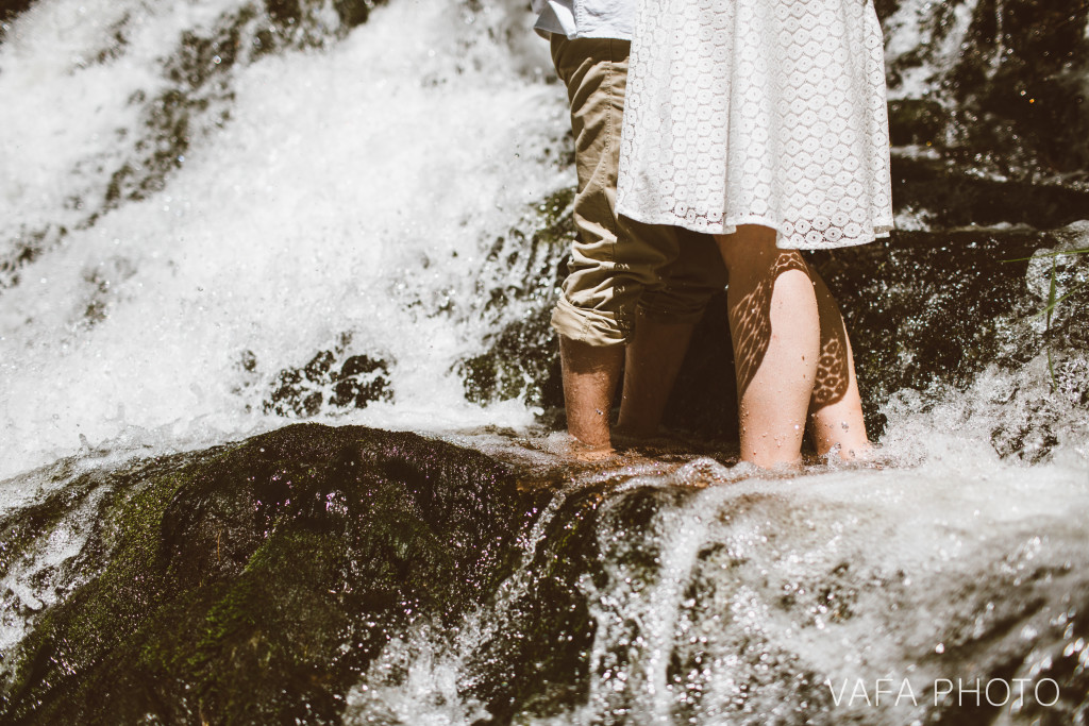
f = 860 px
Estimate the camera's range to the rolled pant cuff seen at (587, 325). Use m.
Approximately 1.62 m.
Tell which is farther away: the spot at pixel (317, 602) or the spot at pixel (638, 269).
The spot at pixel (638, 269).
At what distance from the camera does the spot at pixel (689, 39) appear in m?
Approximately 1.39 m.
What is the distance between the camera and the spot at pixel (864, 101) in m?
Approximately 1.42 m.
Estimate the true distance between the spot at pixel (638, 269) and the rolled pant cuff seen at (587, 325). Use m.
Approximately 0.14 m.
